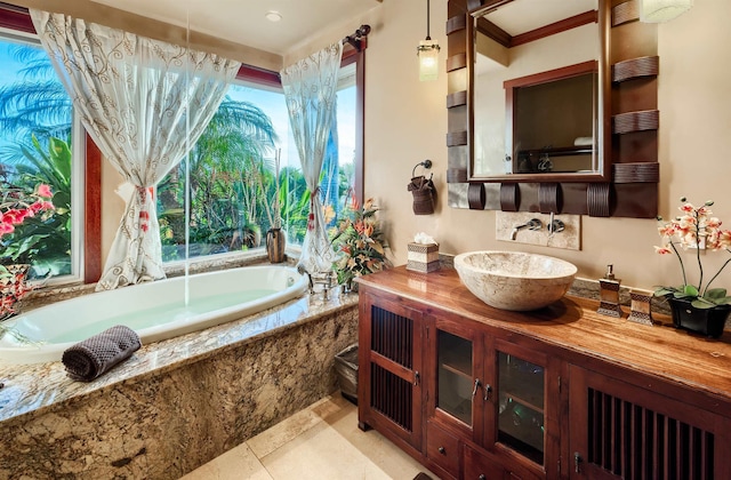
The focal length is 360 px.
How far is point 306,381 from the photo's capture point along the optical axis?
2.20 metres

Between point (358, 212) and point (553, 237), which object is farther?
point (358, 212)

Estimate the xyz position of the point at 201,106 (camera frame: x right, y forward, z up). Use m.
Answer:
(-1.35, 2.94, 1.10)

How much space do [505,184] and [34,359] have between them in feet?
7.89

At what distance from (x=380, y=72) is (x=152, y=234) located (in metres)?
2.10

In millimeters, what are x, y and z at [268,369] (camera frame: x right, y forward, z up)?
(-540, 1999, -726)

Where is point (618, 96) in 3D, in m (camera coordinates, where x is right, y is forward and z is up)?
(1.05, 1.49, 0.60)

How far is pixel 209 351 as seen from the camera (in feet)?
5.70

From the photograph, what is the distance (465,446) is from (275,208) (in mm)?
2808

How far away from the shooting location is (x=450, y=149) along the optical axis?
6.93ft

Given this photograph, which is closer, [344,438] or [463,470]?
[463,470]

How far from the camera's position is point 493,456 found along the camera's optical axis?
1396 mm

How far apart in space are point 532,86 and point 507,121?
0.19 meters

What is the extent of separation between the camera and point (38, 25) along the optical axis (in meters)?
2.25

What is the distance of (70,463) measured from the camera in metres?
1.41

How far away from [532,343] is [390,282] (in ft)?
2.52

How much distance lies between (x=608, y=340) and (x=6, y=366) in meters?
2.47

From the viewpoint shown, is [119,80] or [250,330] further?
[119,80]

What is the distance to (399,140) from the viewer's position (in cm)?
245

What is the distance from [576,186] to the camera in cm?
163

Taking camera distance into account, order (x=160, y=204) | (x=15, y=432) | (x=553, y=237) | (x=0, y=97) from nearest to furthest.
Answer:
(x=15, y=432), (x=553, y=237), (x=0, y=97), (x=160, y=204)

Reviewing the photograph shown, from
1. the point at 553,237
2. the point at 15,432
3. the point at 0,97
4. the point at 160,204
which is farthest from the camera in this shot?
the point at 160,204

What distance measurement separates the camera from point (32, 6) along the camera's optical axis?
2.33 m
